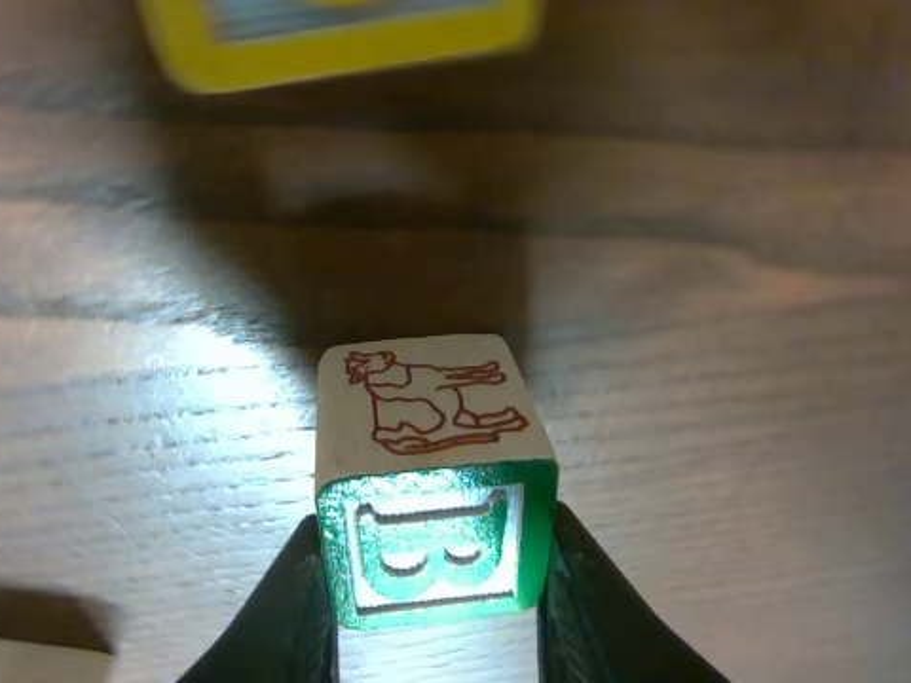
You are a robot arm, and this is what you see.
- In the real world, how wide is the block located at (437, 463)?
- 3.0 cm
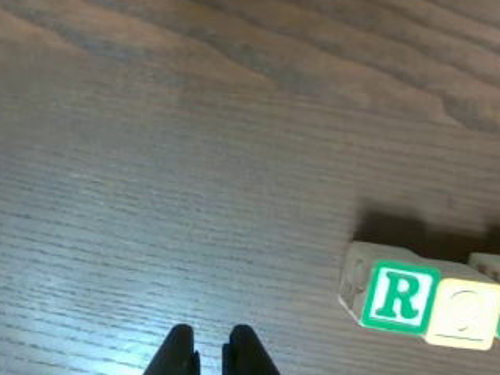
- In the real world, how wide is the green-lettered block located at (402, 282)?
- 2.8 cm
